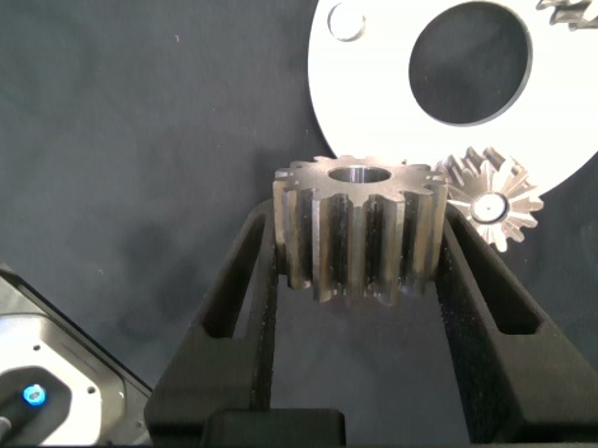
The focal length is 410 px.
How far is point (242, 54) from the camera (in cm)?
19.0
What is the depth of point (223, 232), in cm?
23.2
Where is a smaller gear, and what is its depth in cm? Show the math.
Pixel: (493, 190)
Edge pixels: (458, 158), (527, 227)
Span in pixels = √((527 - 458)² + (227 - 158)²) = 98 px
Actual span ≈ 4.2 cm
Depth = focal length · actual span / span in pixels = 410 · 4.2 / 98 = 17.6 cm
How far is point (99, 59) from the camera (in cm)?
20.1
